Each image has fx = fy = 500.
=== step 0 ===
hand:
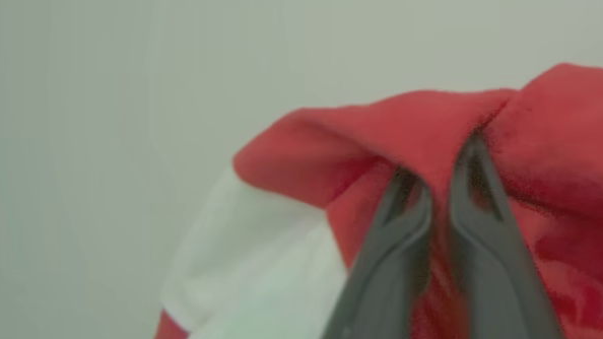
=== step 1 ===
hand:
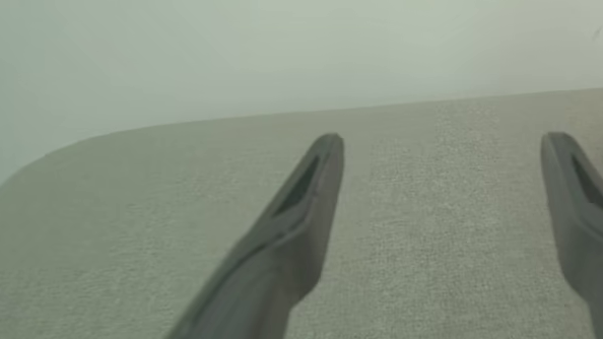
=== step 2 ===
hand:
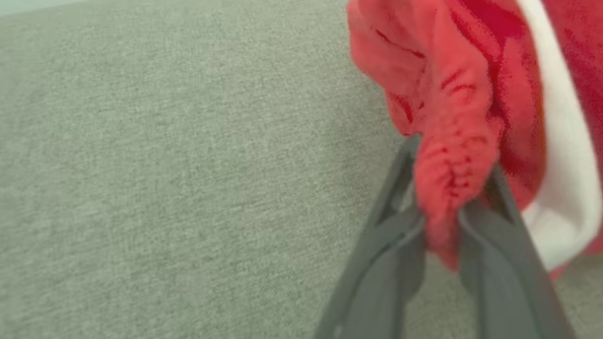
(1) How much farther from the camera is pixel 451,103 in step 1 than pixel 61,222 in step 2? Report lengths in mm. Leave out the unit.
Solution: 244
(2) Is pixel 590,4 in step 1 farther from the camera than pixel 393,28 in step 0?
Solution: yes
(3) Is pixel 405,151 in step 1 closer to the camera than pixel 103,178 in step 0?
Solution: yes
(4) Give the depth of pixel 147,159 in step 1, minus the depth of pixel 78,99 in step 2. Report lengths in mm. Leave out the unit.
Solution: 207
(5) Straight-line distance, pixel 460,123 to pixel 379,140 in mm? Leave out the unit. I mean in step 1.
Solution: 70
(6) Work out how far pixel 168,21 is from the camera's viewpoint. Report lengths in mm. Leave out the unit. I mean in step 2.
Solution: 282
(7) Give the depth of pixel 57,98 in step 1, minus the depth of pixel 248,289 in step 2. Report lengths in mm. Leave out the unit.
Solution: 521
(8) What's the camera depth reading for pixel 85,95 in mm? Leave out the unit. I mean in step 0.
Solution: 416
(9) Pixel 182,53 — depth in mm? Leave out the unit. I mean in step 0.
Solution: 404
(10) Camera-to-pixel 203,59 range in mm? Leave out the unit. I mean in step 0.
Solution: 403
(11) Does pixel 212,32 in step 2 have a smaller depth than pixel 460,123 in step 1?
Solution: yes
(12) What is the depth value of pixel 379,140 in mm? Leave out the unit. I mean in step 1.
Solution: 389
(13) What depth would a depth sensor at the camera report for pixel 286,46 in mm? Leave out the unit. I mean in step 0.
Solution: 395
